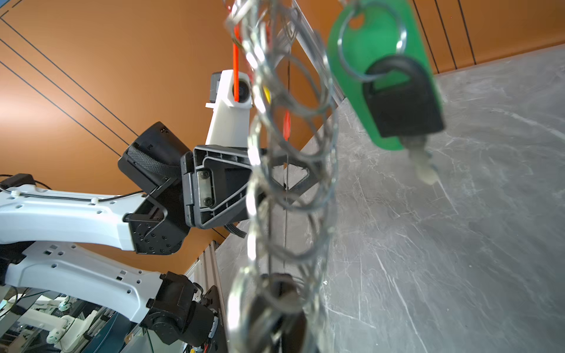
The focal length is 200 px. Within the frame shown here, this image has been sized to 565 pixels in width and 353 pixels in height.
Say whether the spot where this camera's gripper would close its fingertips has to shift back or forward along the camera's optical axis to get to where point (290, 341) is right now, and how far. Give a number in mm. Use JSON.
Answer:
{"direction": "back", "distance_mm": 36}

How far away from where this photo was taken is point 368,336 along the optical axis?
0.239 meters

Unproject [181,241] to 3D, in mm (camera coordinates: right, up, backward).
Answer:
(-123, -86, -258)

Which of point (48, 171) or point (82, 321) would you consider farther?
point (82, 321)

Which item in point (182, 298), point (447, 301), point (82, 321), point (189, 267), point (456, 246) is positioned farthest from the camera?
point (82, 321)

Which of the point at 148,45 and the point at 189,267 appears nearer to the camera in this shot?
the point at 148,45

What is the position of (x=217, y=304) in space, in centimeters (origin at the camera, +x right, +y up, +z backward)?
(-13.4, -29.1, -46.0)

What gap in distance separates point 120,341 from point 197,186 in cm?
82.9

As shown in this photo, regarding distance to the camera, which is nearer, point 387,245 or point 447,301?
point 447,301

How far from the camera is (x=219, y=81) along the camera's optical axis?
198 mm

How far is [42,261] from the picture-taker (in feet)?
0.950

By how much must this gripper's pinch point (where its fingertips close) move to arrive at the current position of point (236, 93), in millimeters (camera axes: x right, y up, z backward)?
(-38, 123, -106)

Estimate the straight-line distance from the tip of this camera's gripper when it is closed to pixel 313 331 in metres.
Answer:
0.246

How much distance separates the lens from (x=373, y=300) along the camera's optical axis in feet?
0.851

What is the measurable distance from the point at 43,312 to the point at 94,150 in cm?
93.4

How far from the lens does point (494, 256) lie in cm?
21.2

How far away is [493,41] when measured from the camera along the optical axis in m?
0.401

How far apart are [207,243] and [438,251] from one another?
0.656 meters

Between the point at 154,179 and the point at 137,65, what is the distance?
0.496 m

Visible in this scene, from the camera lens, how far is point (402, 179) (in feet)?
1.150

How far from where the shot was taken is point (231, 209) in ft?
0.490

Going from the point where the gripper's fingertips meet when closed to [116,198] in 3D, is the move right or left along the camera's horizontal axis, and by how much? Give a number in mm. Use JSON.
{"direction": "left", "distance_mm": 223}

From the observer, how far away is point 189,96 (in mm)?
615

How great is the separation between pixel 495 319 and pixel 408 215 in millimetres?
136

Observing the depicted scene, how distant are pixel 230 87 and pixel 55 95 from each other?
1.992 ft

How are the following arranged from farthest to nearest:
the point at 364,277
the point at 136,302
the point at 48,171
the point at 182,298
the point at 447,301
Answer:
the point at 48,171
the point at 182,298
the point at 136,302
the point at 364,277
the point at 447,301

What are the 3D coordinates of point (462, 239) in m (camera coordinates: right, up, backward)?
(0.226, -0.078, -0.239)
